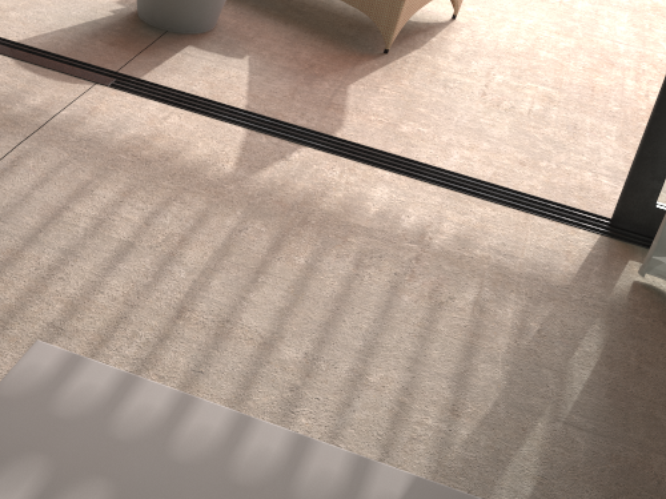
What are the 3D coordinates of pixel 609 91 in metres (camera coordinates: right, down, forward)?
(1.09, -0.63, 4.79)

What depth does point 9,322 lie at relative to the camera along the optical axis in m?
2.62

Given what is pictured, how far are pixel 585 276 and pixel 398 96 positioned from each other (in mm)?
1198

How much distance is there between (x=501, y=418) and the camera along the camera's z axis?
2.73 metres

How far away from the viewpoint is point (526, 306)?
3.18 m

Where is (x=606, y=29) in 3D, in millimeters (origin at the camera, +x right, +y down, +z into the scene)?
(1241, -1005, 5487)

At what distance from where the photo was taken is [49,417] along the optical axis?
2.01 m

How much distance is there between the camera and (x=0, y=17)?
4169 millimetres

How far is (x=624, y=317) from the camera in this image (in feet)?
10.6

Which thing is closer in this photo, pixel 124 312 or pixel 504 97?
pixel 124 312

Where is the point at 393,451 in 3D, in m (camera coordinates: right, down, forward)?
(0.13, 0.43, 2.54)

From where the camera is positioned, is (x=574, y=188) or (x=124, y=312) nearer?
(x=124, y=312)

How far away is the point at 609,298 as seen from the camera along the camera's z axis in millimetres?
3307

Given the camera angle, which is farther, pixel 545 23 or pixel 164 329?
pixel 545 23

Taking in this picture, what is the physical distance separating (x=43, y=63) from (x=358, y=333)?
1.63 m

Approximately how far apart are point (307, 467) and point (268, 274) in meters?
1.03

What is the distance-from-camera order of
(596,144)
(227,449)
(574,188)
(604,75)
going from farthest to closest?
1. (604,75)
2. (596,144)
3. (574,188)
4. (227,449)

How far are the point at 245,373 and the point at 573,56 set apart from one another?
2913 millimetres

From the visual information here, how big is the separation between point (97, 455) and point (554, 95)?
3093 millimetres

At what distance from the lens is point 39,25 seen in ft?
13.7

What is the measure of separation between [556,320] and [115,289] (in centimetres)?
115

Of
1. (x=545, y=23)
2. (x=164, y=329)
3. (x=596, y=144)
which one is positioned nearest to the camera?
(x=164, y=329)

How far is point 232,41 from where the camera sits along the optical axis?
4426 mm
